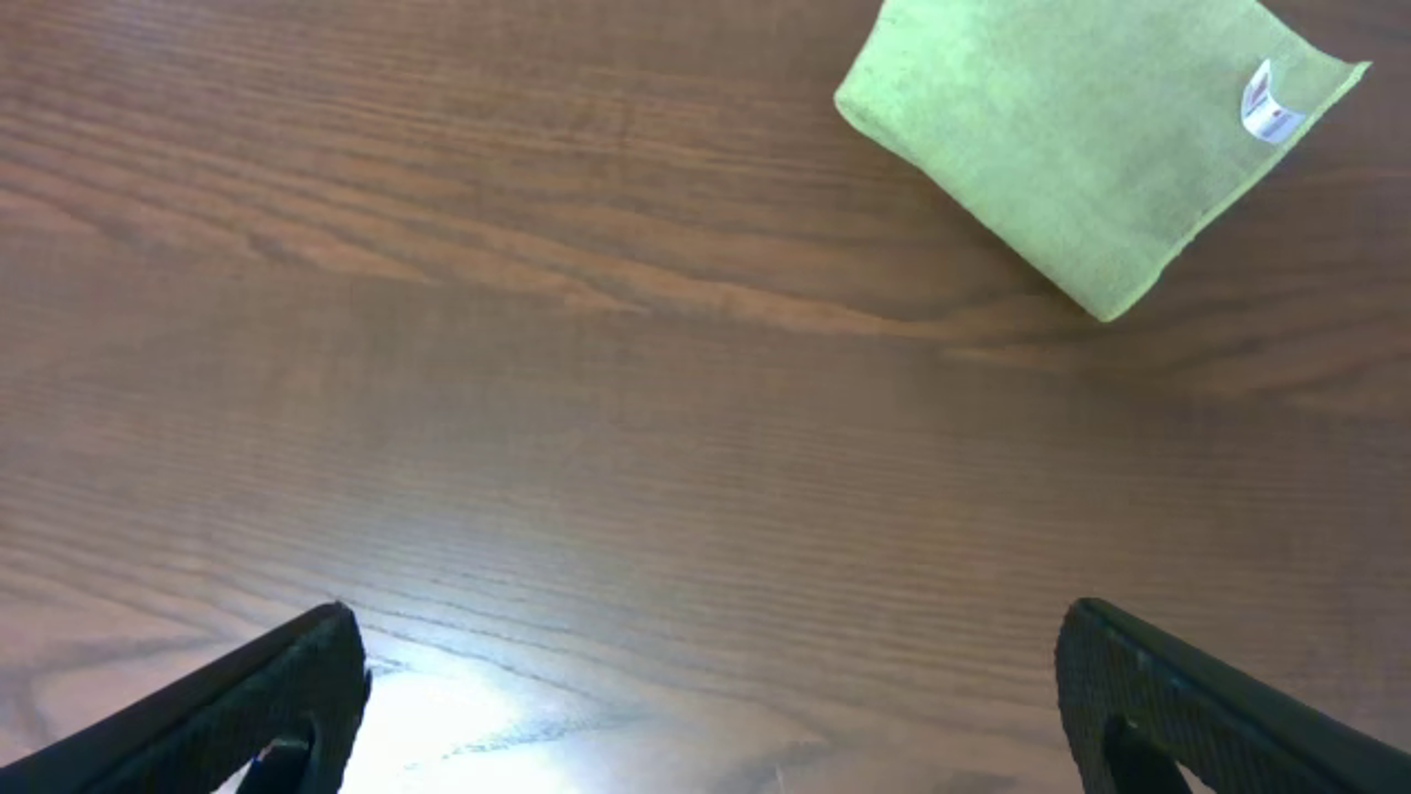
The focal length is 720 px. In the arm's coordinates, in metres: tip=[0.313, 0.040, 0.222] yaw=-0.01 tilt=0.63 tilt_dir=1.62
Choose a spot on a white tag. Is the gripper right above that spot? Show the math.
White tag: pixel (1271, 122)
Where the gripper would land: (722, 574)
Error right in the image ≈ 0.261 m
Error up in the image ≈ 0.214 m
Image right, in the arm's axes = (cos(yaw), sin(yaw)) = (cos(-0.01), sin(-0.01)) = (1.000, -0.010)
Image up, in the arm's axes = (-sin(yaw), cos(yaw)) = (0.010, 1.000)
Move = error right × image right + error up × image up = 0.261 × (1.000, -0.010) + 0.214 × (0.010, 1.000) = (0.263, 0.211) m
Target = tip + move = (0.313, 0.040) + (0.263, 0.211) = (0.576, 0.251) m
Distance to move = √(0.263² + 0.211²) = 0.337 m
Lined up (within 0.02 m)? 0.337 ≥ 0.02, so no
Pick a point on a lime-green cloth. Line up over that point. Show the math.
Lime-green cloth: pixel (1054, 102)
Where the gripper would land: (722, 574)
Error right in the image ≈ 0.157 m
Error up in the image ≈ 0.220 m
Image right, in the arm's axes = (cos(yaw), sin(yaw)) = (cos(-0.01), sin(-0.01)) = (1.000, -0.010)
Image up, in the arm's axes = (-sin(yaw), cos(yaw)) = (0.010, 1.000)
Move = error right × image right + error up × image up = 0.157 × (1.000, -0.010) + 0.220 × (0.010, 1.000) = (0.159, 0.218) m
Target = tip + move = (0.313, 0.040) + (0.159, 0.218) = (0.472, 0.258) m
Distance to move = √(0.159² + 0.218²) = 0.270 m
Lined up to begin with (within 0.02 m)? 0.270 ≥ 0.02, so no
